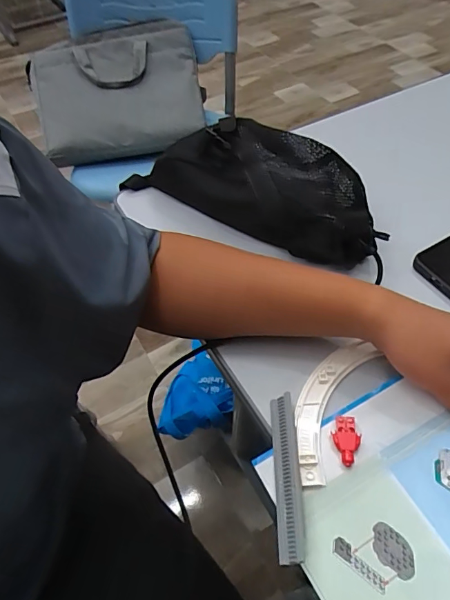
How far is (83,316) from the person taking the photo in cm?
29.5

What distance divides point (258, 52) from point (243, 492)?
1904 millimetres

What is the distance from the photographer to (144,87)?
0.98 meters

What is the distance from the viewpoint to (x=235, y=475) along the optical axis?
940 mm

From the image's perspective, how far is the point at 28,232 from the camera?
9.44 inches

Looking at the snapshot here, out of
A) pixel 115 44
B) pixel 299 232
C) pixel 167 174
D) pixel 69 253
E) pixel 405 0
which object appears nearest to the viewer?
pixel 69 253

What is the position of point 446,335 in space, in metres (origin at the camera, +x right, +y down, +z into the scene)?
(0.174, 0.028, 0.340)

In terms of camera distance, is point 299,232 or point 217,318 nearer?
point 217,318

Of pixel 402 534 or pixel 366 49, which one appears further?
pixel 366 49

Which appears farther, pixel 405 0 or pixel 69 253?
pixel 405 0

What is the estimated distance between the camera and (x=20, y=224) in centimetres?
23.4

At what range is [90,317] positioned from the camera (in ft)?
0.99

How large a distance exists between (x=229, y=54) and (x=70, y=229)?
2.994ft

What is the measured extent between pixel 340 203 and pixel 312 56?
1.85 meters

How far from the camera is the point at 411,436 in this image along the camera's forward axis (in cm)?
36.2

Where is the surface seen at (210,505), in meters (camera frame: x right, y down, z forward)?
(-0.030, 0.437, 0.920)

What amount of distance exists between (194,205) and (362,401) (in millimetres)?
299

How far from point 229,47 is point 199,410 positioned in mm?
818

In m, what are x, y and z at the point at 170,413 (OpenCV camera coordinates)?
(-0.108, 0.223, 0.850)

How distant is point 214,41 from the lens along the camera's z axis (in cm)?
100.0

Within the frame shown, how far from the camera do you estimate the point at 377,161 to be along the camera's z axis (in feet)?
2.43

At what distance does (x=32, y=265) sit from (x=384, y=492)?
0.30 meters

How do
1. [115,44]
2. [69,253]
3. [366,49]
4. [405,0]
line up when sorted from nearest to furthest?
[69,253] < [115,44] < [366,49] < [405,0]
